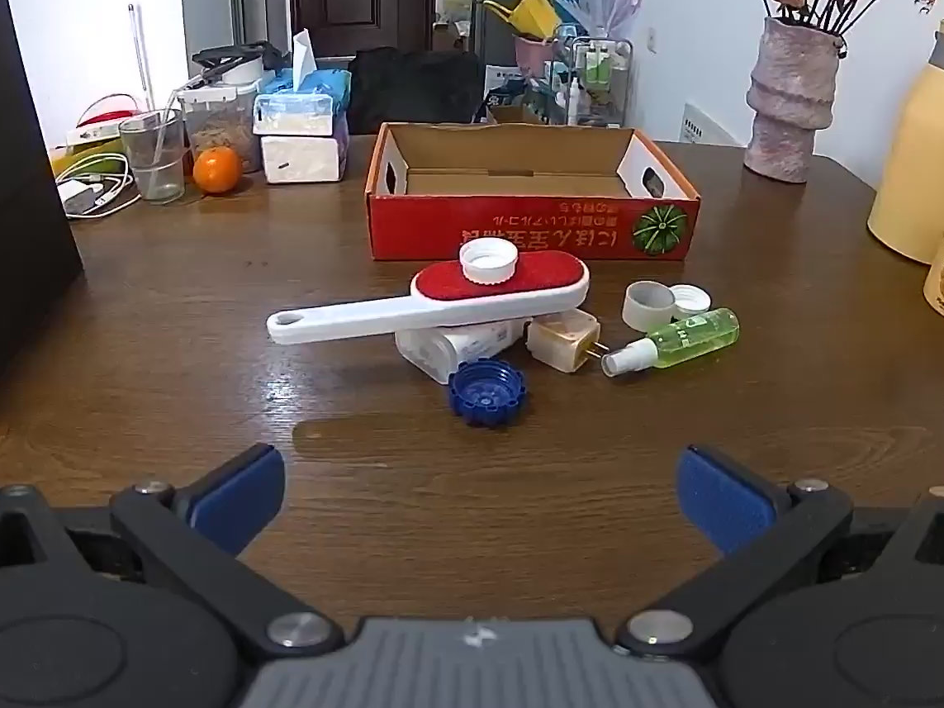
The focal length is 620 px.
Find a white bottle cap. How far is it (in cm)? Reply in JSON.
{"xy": [487, 258], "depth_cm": 44.3}
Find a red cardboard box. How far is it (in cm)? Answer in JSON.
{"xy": [584, 206], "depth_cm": 58.2}
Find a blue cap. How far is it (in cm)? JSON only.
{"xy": [487, 393], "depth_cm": 43.7}
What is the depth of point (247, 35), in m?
3.66
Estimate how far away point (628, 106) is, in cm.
234.5
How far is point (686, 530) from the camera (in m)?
0.35
